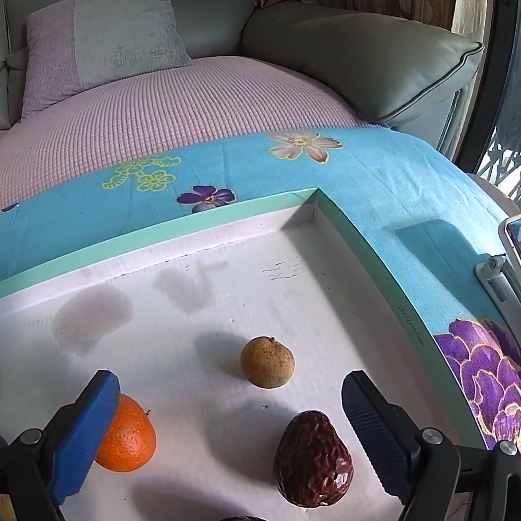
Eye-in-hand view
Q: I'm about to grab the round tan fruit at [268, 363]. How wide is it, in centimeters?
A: 2.7cm
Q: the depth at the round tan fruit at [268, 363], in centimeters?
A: 13.7cm
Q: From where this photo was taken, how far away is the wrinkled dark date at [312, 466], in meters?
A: 0.103m
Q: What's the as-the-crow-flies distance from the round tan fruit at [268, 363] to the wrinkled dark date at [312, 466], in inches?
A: 2.0in
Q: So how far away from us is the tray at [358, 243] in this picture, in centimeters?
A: 17.6cm
